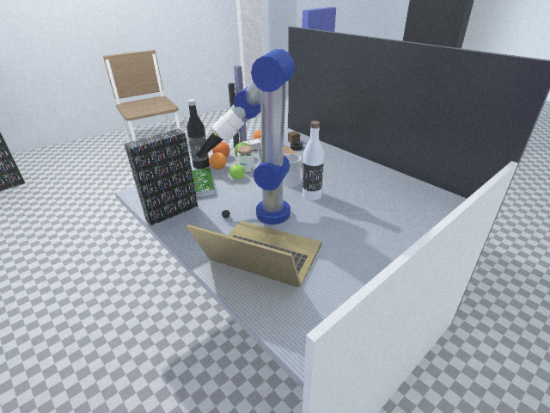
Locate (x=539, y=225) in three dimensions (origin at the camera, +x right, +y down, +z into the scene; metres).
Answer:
(1.713, 0.125, 2.264)

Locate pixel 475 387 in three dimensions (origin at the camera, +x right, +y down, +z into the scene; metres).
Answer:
(0.811, 0.731, 1.413)

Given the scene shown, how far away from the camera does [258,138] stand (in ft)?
5.76

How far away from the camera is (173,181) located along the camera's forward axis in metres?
1.22

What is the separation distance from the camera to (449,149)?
1335 millimetres

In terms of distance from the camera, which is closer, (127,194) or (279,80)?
(279,80)

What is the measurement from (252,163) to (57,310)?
1258mm

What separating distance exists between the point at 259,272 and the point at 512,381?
1218 millimetres

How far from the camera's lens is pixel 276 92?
39.17 inches

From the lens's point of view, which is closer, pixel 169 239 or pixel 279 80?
pixel 279 80

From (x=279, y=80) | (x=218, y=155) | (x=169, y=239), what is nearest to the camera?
(x=279, y=80)

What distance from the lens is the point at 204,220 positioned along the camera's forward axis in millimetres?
1264

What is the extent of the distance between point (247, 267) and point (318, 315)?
24.7 centimetres

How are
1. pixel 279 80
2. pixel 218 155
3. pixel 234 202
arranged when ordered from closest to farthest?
pixel 279 80 → pixel 234 202 → pixel 218 155

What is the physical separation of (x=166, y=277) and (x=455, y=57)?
66.87 inches

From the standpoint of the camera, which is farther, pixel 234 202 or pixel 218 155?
pixel 218 155

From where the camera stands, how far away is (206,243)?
0.98m

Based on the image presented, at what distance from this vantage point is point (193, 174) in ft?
4.90

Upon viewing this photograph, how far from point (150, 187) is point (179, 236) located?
190 mm

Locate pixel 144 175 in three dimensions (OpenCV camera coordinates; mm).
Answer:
(-426, -103, 1144)

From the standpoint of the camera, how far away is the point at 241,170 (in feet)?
4.83

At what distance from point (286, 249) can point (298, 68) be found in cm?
105.0

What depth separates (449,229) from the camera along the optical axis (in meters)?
0.93
